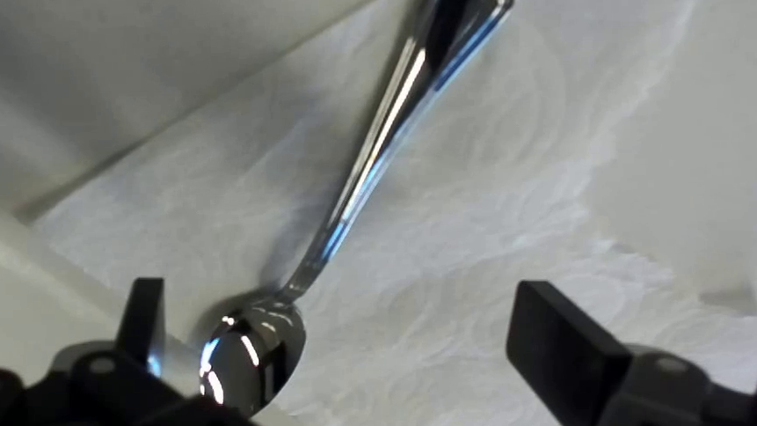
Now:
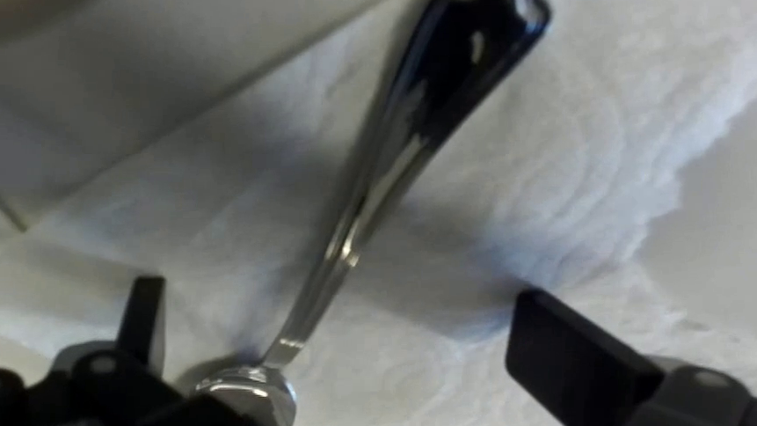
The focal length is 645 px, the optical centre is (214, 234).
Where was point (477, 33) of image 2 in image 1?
moved
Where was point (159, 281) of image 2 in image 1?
on the gripper
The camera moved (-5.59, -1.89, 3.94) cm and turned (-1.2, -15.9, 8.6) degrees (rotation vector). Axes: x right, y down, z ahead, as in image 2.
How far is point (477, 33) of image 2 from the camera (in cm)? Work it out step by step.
Same point in image 1: it moved, so can't triangulate
Depth by eye: about 10.4 cm
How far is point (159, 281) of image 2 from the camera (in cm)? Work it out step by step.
Same point in image 1: it moves with the camera, so can't triangulate
Depth by eye: about 15.2 cm
